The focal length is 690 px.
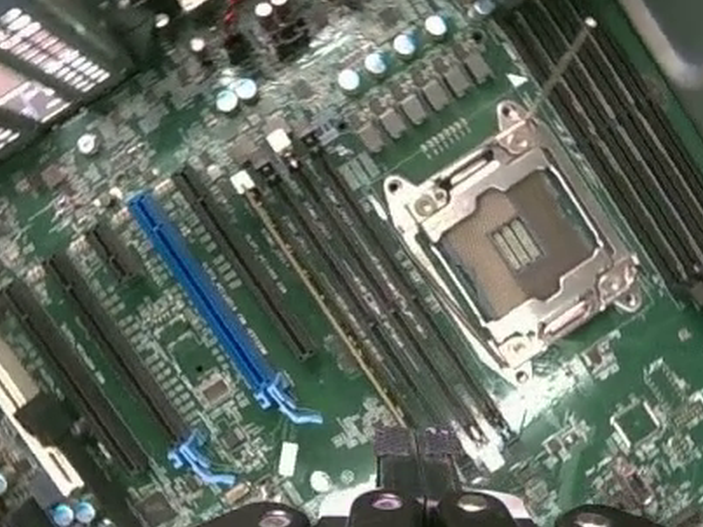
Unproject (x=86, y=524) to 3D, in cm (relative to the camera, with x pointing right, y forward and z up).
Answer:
(-10.5, 27.8, -10.4)

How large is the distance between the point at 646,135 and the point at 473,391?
0.127m

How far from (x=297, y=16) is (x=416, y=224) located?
0.096 metres

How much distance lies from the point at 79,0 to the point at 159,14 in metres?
0.043

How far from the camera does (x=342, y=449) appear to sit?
284mm

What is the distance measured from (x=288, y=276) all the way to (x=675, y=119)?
17.5cm

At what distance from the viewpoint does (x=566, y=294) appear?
279 millimetres

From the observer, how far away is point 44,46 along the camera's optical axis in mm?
208

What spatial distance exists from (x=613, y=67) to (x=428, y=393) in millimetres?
155

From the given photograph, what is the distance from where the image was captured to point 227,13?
0.246 meters

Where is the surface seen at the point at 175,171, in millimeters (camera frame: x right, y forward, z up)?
(-70, 276, 37)

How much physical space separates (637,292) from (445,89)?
0.116 meters

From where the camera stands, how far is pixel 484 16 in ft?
0.891

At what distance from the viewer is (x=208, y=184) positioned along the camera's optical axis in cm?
27.7

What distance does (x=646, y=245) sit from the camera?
28.0 cm

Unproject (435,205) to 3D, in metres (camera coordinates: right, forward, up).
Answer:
(0.034, 0.273, 0.023)

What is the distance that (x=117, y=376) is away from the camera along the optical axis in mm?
281

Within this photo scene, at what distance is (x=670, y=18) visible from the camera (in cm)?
26.3
